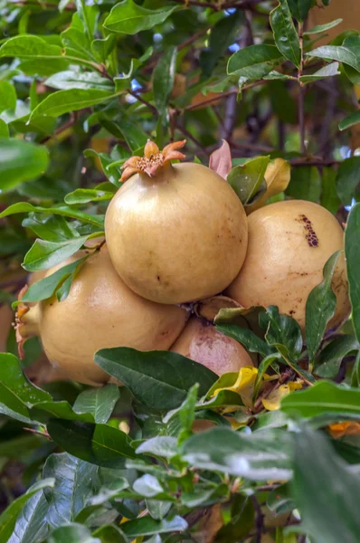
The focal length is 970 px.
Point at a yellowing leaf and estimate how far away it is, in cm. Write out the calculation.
Pixel: (273, 182)
Edges: (248, 214), (286, 161)
Apparent size = sqrt((286 - 248)**2 + (214 - 161)**2) = 65 px
Physical size ~ 3.7 cm
Depth = focal length * physical size / apparent size = 970 * 3.7 / 65 = 55.2 cm
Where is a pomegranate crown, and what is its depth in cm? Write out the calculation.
Pixel: (152, 159)
Edges: (122, 173), (185, 142)
Apparent size = sqrt((185 - 122)**2 + (173 - 142)**2) = 70 px
Physical size ~ 3.5 cm
Depth = focal length * physical size / apparent size = 970 * 3.5 / 70 = 48.5 cm
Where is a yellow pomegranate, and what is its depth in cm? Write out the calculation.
Pixel: (97, 319)
Edges: (17, 327), (185, 312)
Apparent size = sqrt((185 - 17)**2 + (327 - 312)**2) = 169 px
Physical size ~ 8.9 cm
Depth = focal length * physical size / apparent size = 970 * 8.9 / 169 = 51.1 cm
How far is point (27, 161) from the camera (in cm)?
35.4
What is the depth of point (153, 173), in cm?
47.8
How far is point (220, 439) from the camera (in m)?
0.36
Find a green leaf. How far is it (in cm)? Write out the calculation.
Pixel: (156, 375)
Edges: (94, 359), (209, 387)
Apparent size = sqrt((209 - 94)**2 + (387 - 359)**2) = 118 px
Physical size ~ 5.8 cm
Depth = focal length * physical size / apparent size = 970 * 5.8 / 118 = 47.7 cm
